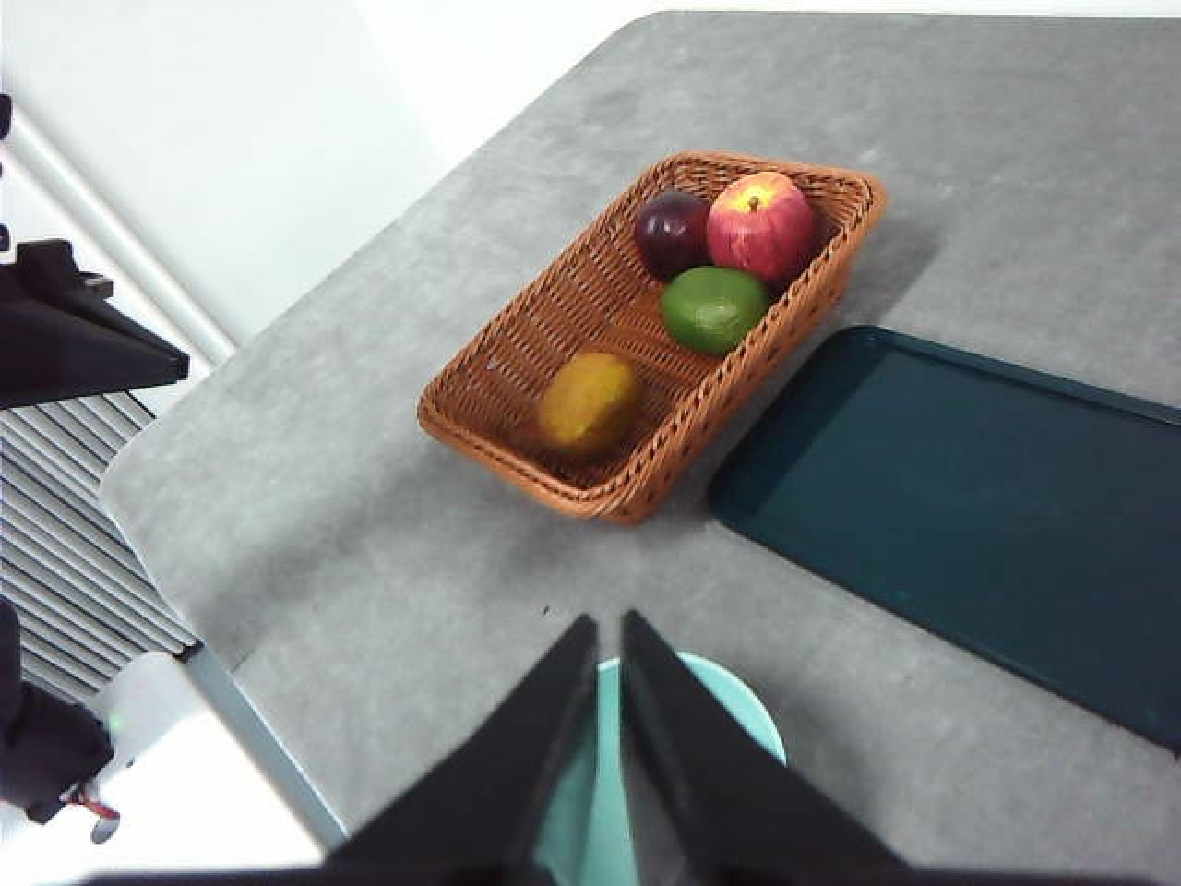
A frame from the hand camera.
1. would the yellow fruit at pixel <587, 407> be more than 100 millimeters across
no
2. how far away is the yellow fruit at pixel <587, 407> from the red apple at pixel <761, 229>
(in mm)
152 millimeters
